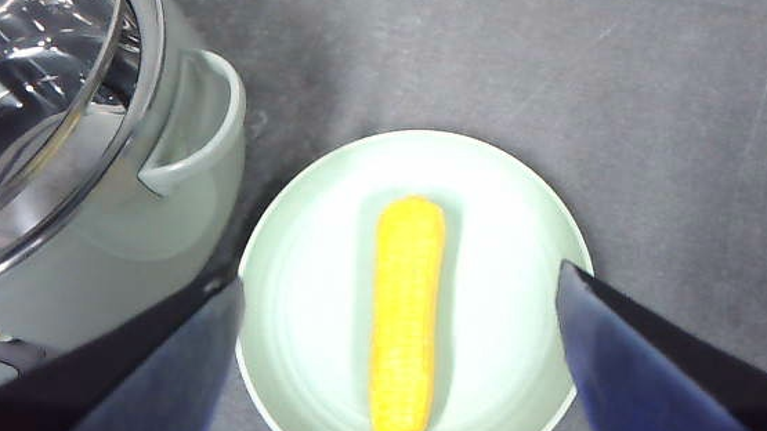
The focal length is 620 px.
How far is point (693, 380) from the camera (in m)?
0.084
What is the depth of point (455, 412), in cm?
33.5
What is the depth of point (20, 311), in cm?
27.9
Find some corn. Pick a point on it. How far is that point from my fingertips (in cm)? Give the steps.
Where the fingertips would meet: pixel (400, 276), depth ≈ 13.4 cm
Corn: pixel (412, 221), depth ≈ 34.9 cm
Ahead = object depth − fingertip depth = 34.9 − 13.4 = 21.5 cm
Right of the fingertips ≈ 0.7 cm
Down from the fingertips ≈ 1.1 cm
Distance = √(ahead² + right² + down²) = √(21.5² + 0.7² + 1.1²) = 21.5 cm
